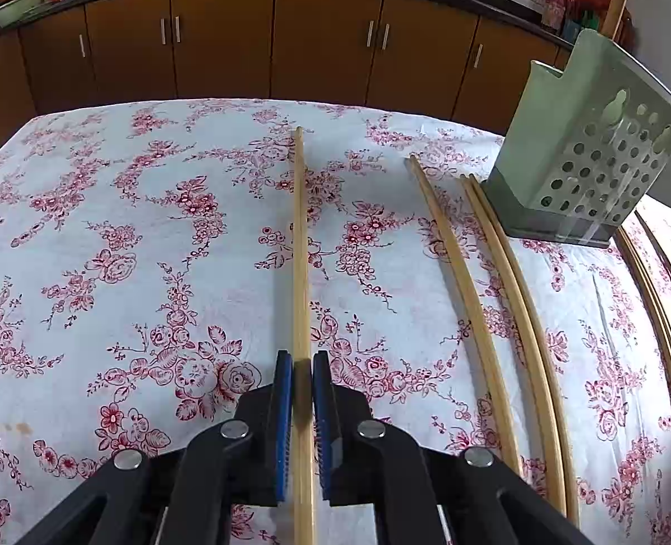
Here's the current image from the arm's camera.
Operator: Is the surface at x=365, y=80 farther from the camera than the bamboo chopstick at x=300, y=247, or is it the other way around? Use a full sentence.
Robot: Depth comparison of the surface at x=365, y=80 and the bamboo chopstick at x=300, y=247: the farther is the surface at x=365, y=80.
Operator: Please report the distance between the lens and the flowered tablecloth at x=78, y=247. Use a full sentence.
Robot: The flowered tablecloth at x=78, y=247 appears at a camera distance of 14.6 centimeters.
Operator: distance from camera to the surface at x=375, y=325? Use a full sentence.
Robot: Relative to the camera, the surface at x=375, y=325 sits at a depth of 14.7 centimeters.
